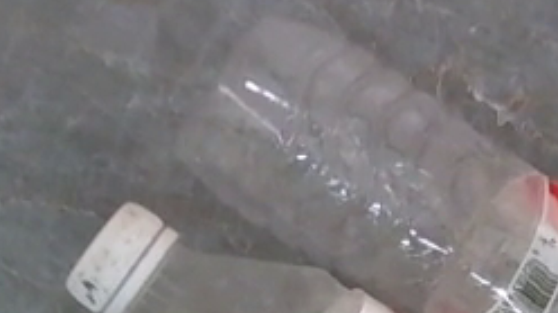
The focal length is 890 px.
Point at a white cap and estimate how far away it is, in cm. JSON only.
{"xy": [127, 251], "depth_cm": 24.4}
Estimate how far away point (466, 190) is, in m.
0.27
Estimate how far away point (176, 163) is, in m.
0.31
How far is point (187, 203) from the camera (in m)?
0.31
